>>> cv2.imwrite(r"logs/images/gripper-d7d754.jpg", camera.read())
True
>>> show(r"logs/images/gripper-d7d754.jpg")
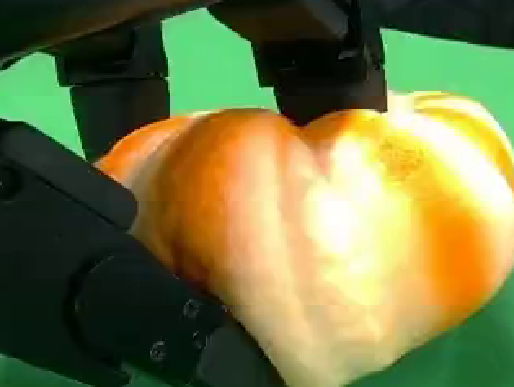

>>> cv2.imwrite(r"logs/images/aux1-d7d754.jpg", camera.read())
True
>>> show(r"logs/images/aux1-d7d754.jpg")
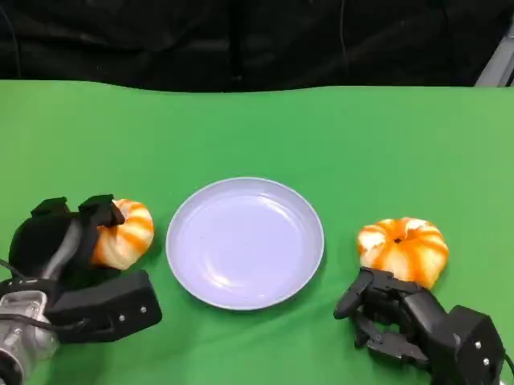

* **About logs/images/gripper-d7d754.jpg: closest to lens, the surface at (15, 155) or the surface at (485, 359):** The surface at (15, 155)
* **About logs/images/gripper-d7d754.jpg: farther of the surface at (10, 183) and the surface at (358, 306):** The surface at (358, 306)
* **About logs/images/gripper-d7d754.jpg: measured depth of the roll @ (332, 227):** 11.1 centimeters
